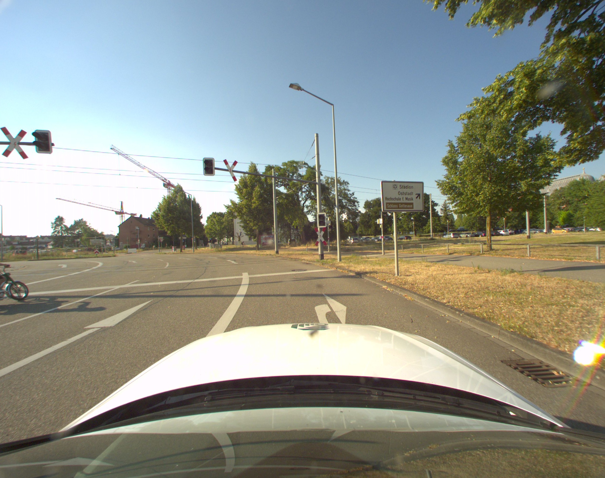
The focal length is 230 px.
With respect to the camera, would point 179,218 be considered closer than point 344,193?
Yes

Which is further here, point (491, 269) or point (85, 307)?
point (491, 269)

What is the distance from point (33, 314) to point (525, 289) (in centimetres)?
1182

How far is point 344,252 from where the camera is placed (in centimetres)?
2466

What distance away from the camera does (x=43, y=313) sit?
5223 mm

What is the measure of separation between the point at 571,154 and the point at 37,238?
58.6m

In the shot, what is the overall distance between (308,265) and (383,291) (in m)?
7.42

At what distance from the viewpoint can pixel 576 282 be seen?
5923 millimetres

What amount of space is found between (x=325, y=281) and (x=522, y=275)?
6.21m

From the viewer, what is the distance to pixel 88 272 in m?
13.4

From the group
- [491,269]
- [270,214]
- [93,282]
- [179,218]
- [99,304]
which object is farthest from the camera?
[179,218]

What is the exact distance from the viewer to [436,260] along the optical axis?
40.3 ft

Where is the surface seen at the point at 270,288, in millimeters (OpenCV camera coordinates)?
(-1154, 1588, 7160)

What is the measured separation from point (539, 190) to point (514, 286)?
11010 millimetres

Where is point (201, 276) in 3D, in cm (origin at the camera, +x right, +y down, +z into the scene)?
(-473, 175, 1021)

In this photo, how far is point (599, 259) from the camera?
862cm

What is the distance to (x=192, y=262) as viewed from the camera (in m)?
17.7

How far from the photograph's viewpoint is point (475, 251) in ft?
48.0

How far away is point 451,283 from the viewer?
6534 millimetres

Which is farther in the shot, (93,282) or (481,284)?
(93,282)

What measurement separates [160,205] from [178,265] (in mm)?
27461

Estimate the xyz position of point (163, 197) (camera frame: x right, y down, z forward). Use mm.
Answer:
(-25160, -6900, 39632)

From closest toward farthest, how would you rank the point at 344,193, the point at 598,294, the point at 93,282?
the point at 598,294 → the point at 93,282 → the point at 344,193
